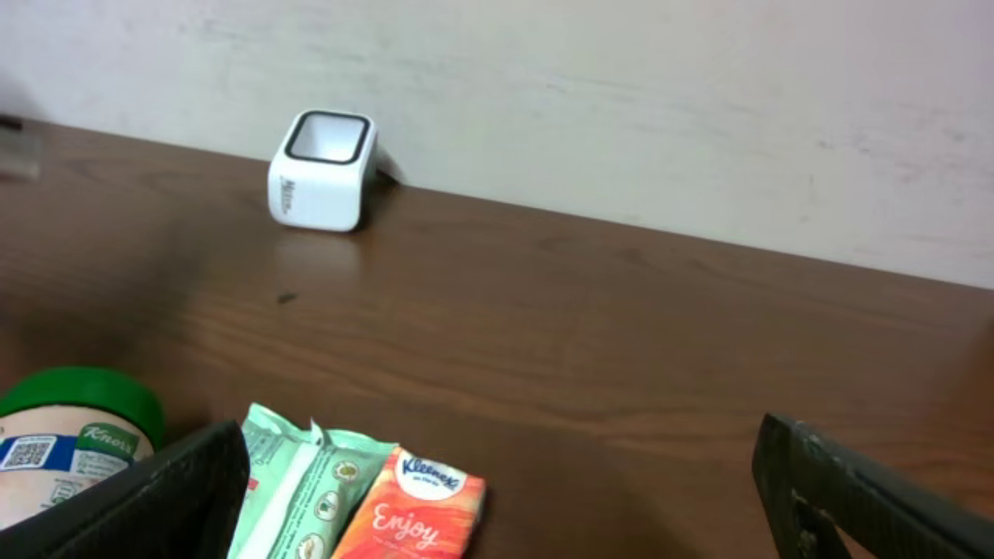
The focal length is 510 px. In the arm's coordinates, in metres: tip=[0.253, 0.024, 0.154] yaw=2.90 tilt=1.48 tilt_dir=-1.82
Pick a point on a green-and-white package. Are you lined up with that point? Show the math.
Green-and-white package: at (316, 466)
Spot straight below the gripper: below the image
Offset right in the image ≈ -0.071 m
Offset up in the image ≈ 0.095 m
Image right, in the arm's axes = (cos(yaw), sin(yaw)) = (cos(2.90), sin(2.90)) = (-0.971, 0.239)
Image up, in the arm's axes = (-sin(yaw), cos(yaw)) = (-0.239, -0.971)
Move = offset right × image right + offset up × image up = -0.071 × (-0.971, 0.239) + 0.095 × (-0.239, -0.971) = (0.046, -0.109) m
New position = tip + move = (0.253, 0.024) + (0.046, -0.109) = (0.299, -0.085) m
Length of the move = √(0.046² + (-0.109)²) = 0.118 m
Lined up (within 0.02 m)? 0.118 ≥ 0.02, so no
